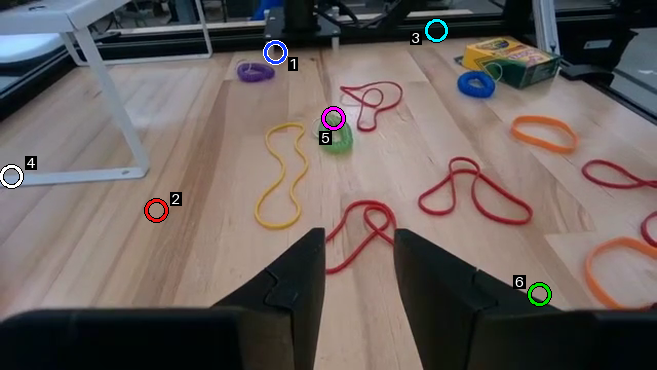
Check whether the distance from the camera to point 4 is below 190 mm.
nope
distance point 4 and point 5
approx. 308 mm
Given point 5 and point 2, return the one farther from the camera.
point 5
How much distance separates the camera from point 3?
approx. 559 mm
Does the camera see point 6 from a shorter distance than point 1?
yep
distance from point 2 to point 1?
approx. 364 mm
